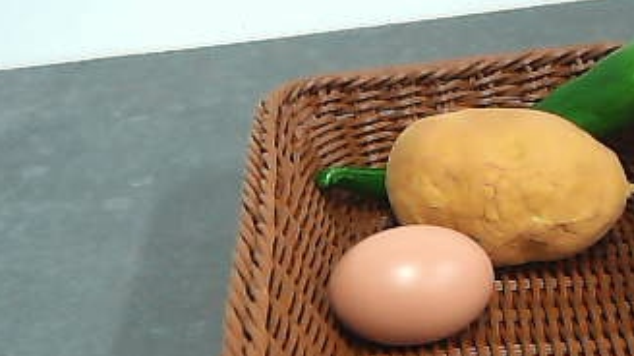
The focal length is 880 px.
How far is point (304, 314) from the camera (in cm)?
30.2
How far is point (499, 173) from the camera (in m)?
0.33
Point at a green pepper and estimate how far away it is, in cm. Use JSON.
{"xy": [623, 89], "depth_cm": 36.7}
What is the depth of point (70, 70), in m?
0.70
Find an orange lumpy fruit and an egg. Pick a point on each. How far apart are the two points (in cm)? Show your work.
Orange lumpy fruit: pixel (507, 184), depth ≈ 32.6 cm
Egg: pixel (410, 285), depth ≈ 30.5 cm
Offset across the image ≈ 5.4 cm
Depth offset = 32.6 - 30.5 = 2.1 cm
Straight-line distance = √(offset across the image² + depth offset²) = √(5.4² + 2.1²) = 5.8 cm
